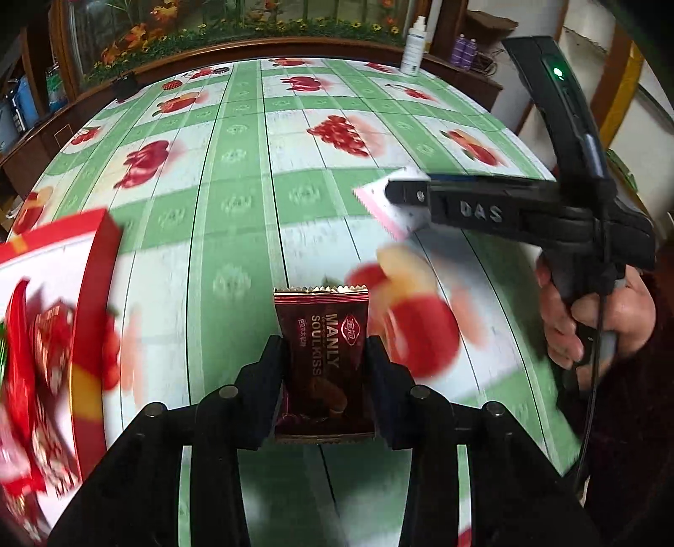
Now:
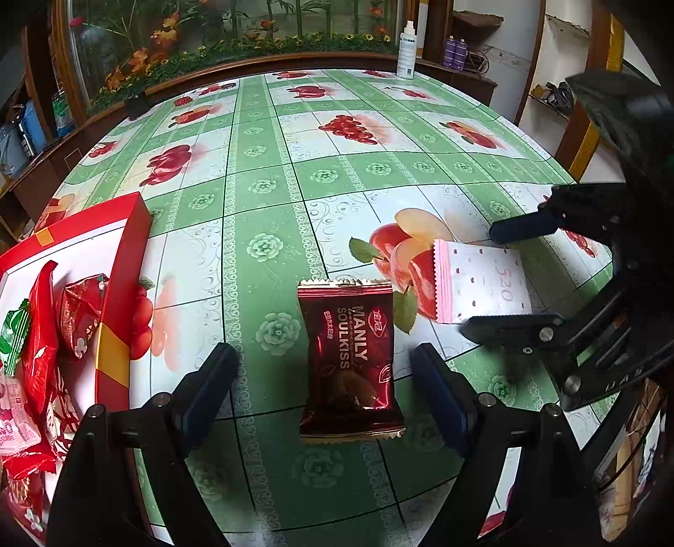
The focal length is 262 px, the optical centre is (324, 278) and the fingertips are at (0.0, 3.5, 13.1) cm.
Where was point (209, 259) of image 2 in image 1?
[175, 290]
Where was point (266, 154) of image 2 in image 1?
[245, 161]
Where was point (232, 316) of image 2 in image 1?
[196, 358]
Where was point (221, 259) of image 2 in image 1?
[186, 292]
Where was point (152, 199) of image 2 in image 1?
[123, 207]
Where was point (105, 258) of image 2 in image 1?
[74, 279]
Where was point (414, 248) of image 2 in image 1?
[392, 293]
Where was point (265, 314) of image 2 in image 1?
[228, 360]
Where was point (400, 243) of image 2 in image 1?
[377, 285]
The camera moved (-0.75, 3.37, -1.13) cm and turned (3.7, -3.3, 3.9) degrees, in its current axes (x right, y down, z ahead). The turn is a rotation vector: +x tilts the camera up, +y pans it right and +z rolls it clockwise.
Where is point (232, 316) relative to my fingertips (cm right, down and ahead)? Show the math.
Same point in image 1: (196, 358)
Lens distortion: too large to triangulate
Estimated depth ≈ 12.9 cm
Right of the camera ≈ -4.8 cm
Down from the camera ≈ 2.0 cm
Offset = (right, down, depth) - fingertips = (-4.8, 2.0, 12.9) - (0.0, 3.5, 13.1) = (-4.8, -1.5, -0.2) cm
Between the fingers? maybe
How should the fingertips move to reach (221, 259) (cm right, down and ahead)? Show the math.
Same point in image 1: (186, 292)
Lens distortion: large, but it mostly cancels out here
With the camera's turn undone = (186, 292) rotated by (-3.7, 3.3, -3.9) degrees = (206, 317)
Parallax in y = 317 - 259 = 58 px
Pixels from centre = 317 - 278 = 39 px
Depth = (focal length * move down - pixels from centre * move ahead) / parallax = (262 * 3.37 - 39 * (-1.13)) / 58 = (882.94 - (-44.07)) / 58 = 927.01 / 58 = 16.0 cm
Right of the camera ≈ -6.7 cm
Down from the camera ≈ -1.2 cm
Offset = (right, down, depth) - fingertips = (-6.7, -1.2, 16.0) - (0.0, 3.5, 13.1) = (-6.7, -4.7, 2.9) cm
Between the fingers? no
